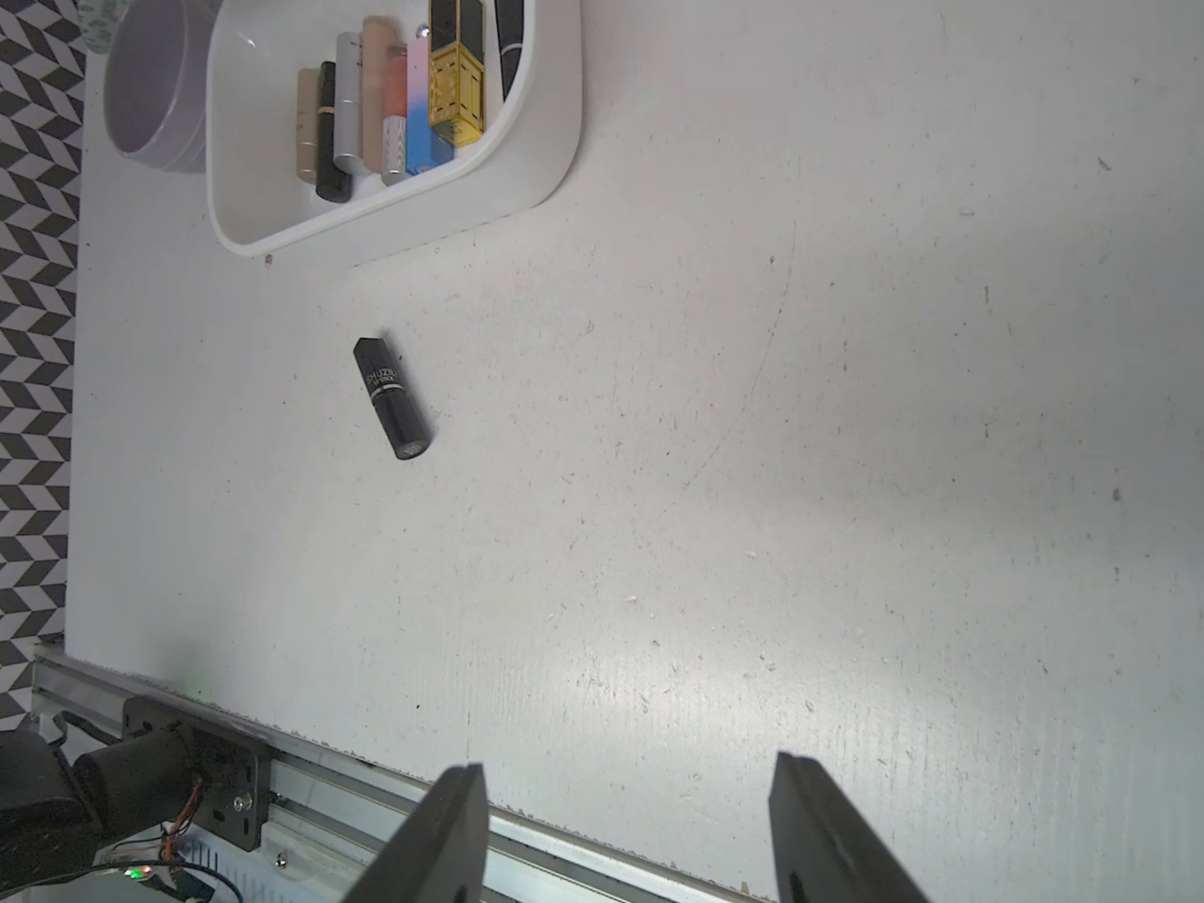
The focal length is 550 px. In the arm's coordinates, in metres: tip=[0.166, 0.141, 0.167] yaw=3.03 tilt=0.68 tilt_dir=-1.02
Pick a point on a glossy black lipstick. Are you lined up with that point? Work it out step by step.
Glossy black lipstick: pixel (390, 399)
Spot straight below the gripper: (765, 614)
Gap right in the picture ≈ -0.204 m
Gap up in the picture ≈ 0.098 m
Picture right, in the arm's axes = (cos(yaw), sin(yaw)) = (cos(3.03), sin(3.03)) = (-0.994, 0.111)
Picture up, in the arm's axes = (-sin(yaw), cos(yaw)) = (-0.111, -0.994)
Move = gap right * picture right + gap up * picture up = -0.204 * (-0.994, 0.111) + 0.098 * (-0.111, -0.994) = (0.192, -0.120) m
New position = tip + move = (0.166, 0.141) + (0.192, -0.120) = (0.358, 0.021) m
Length of the move = sqrt(0.192^2 + (-0.120)^2) = 0.226 m
Lined up (within 0.02 m)? 0.226 >= 0.02, so no
